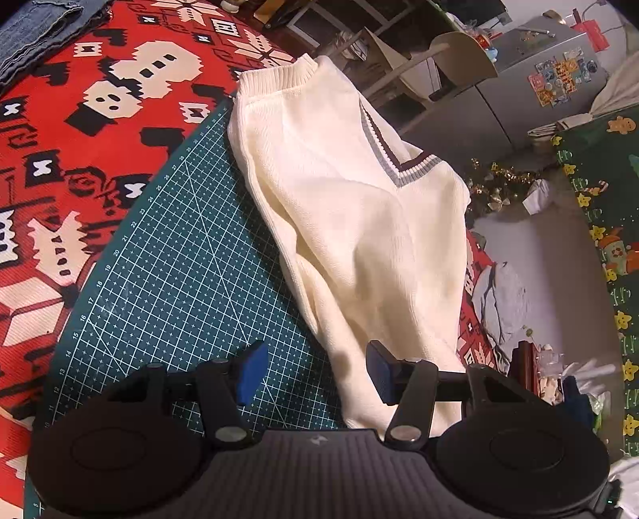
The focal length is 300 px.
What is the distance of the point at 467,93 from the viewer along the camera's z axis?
1217 mm

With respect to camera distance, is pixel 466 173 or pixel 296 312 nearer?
pixel 296 312

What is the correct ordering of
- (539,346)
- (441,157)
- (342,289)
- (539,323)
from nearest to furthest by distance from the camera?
(342,289) < (539,346) < (539,323) < (441,157)

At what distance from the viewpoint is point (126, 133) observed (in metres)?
0.153

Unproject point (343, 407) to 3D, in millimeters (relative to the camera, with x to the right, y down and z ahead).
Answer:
(18, 93, 198)

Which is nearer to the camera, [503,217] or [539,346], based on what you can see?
[539,346]

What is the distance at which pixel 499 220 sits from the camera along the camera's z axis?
4.709ft

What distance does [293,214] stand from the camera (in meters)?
0.202

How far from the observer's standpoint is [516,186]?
128.4 centimetres

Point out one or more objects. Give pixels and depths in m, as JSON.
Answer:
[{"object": "cream sweater", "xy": [352, 224], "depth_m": 0.223}, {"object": "green cutting mat", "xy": [180, 280], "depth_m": 0.159}]

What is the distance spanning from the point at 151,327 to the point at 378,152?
0.934 feet

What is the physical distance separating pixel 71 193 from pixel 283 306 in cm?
16.0

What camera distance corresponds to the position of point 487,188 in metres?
1.394

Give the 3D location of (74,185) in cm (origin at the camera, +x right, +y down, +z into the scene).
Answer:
(-14.5, -5.5, 12.4)

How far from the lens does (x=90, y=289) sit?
122 mm

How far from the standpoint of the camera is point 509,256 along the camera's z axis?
1.301 m

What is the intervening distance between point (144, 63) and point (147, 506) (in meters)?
0.286

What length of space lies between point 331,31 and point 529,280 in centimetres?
177.4
